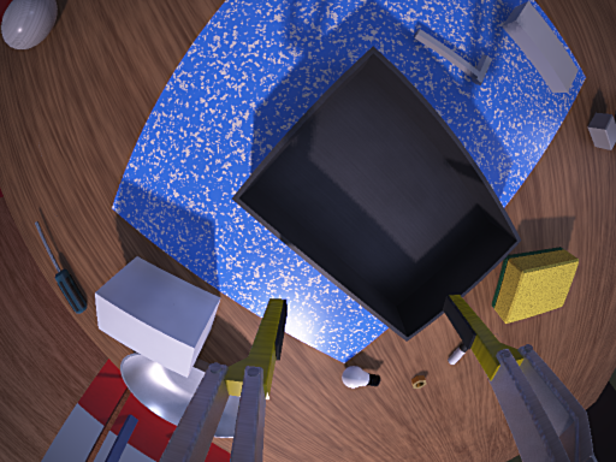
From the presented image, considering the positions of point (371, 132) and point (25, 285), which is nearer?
point (371, 132)

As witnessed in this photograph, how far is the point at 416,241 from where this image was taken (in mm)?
195

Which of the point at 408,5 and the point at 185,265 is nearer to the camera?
the point at 408,5

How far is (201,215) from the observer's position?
0.197 metres

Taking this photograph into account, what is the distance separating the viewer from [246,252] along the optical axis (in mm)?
207

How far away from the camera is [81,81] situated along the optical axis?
0.154m

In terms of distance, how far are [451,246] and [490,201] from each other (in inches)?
2.21

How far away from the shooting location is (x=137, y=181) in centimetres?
18.8

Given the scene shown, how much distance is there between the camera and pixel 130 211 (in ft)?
0.650

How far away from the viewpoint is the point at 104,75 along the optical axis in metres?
0.154

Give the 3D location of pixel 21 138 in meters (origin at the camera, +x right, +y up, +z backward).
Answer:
(-0.347, 0.111, -0.170)

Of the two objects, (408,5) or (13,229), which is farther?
(13,229)

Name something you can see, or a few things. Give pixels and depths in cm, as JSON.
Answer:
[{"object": "nut", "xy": [419, 381], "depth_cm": 25.3}, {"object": "bulb", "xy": [359, 378], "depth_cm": 23.4}, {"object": "block", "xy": [157, 314], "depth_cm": 17.4}, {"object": "hex key", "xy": [455, 59], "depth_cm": 13.8}, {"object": "battery", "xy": [457, 354], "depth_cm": 23.6}, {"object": "tray", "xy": [381, 199], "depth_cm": 18.4}]

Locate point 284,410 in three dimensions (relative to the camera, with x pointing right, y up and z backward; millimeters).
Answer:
(-31, -237, -294)

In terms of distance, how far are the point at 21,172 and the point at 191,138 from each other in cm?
27.4

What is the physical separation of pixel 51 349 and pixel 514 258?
132.2 cm

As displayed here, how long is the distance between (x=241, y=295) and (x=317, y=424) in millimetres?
242

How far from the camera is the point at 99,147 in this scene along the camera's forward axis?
7.01 inches
